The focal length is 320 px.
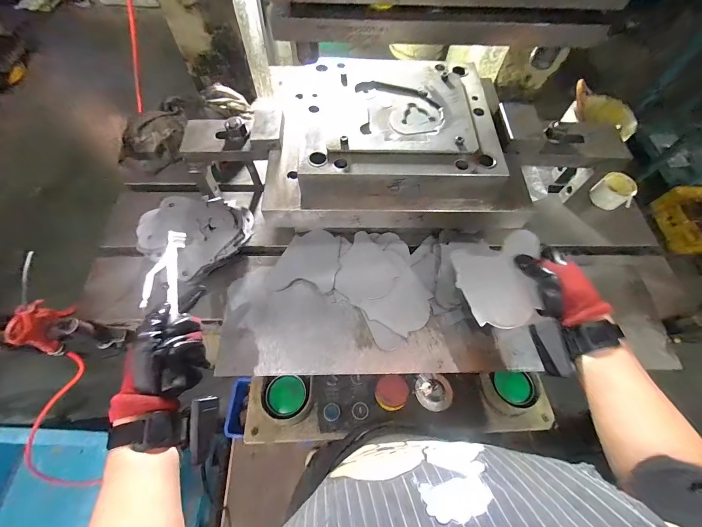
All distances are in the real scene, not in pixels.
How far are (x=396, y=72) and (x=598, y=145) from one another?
0.45 meters

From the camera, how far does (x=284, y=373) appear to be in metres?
0.53

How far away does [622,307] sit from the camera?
2.092 ft

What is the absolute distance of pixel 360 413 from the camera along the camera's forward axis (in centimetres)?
56.3

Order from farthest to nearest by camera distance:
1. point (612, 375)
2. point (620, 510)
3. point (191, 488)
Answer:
point (191, 488) > point (612, 375) > point (620, 510)

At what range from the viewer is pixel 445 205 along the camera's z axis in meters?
0.52

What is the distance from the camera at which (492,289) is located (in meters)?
0.49

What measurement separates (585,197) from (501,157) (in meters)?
0.39

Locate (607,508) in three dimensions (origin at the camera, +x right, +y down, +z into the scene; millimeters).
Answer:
(159, 152, 197)

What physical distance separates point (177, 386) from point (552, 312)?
488mm

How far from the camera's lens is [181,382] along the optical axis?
36.4 cm

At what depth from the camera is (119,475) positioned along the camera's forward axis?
1.001 feet

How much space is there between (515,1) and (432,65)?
347 mm

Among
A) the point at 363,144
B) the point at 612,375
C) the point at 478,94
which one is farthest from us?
the point at 478,94

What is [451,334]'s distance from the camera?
1.837 feet

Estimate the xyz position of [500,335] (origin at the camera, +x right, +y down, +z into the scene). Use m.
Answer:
(0.265, 0.127, 0.561)

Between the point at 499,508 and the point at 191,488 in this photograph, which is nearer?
the point at 499,508

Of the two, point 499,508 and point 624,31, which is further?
point 624,31

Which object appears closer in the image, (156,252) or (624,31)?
(156,252)

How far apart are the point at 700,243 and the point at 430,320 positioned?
6.463 ft

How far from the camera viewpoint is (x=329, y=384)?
0.59 m

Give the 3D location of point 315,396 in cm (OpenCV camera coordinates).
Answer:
(-6.5, 24.3, 58.1)

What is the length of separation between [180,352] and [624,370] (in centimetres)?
51.4
